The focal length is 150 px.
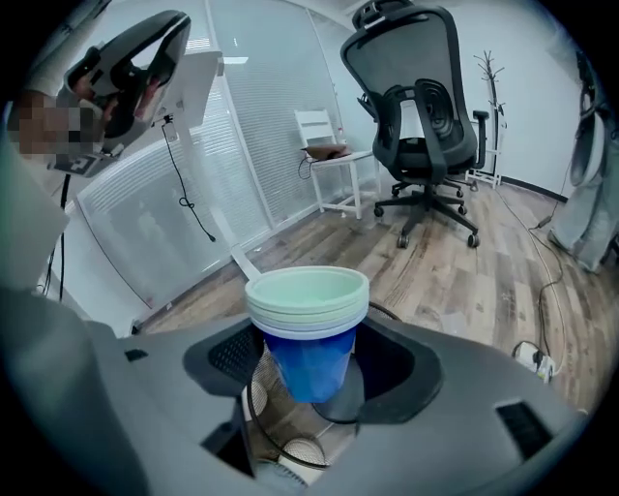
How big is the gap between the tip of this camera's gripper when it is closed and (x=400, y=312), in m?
0.478

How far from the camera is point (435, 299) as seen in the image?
40.4cm

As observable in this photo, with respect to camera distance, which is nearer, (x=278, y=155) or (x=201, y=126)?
(x=201, y=126)

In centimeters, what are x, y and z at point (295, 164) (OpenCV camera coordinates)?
(-11.6, -64.7, 110.9)

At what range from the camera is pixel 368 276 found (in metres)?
0.587

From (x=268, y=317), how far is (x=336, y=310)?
1.20 inches

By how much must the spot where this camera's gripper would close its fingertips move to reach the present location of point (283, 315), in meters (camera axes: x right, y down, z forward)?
(-0.004, -0.023, -0.049)

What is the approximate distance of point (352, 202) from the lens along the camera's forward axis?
4.113ft

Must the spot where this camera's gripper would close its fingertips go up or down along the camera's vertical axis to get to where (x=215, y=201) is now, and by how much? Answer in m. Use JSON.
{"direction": "up", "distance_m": 0.232}

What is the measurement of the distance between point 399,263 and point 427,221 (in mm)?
459

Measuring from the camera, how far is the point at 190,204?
475 millimetres

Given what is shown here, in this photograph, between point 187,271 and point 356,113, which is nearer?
point 187,271

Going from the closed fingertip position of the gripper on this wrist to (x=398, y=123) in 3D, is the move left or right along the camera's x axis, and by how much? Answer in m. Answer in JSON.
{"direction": "right", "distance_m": 0.373}

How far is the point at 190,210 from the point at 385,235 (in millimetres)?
1174

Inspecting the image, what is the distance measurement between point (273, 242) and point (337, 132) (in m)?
1.263

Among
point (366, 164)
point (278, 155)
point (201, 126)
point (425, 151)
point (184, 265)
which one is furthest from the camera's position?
point (366, 164)

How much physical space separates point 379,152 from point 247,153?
81.3 cm

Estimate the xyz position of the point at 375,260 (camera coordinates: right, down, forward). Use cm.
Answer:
(31.2, 7.9, 65.4)

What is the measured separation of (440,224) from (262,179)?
4.026 feet

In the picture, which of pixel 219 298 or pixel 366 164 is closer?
pixel 219 298

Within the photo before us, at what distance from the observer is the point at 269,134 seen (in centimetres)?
89.6

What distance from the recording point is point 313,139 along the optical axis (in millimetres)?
1069

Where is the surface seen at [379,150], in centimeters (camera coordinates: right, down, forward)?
(34.9, -46.2, 61.8)

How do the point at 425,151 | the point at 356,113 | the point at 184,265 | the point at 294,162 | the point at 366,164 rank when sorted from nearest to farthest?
the point at 425,151 → the point at 184,265 → the point at 294,162 → the point at 356,113 → the point at 366,164

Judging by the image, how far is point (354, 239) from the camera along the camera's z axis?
83.2 cm

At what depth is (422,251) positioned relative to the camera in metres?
0.606

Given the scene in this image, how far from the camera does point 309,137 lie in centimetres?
99.4
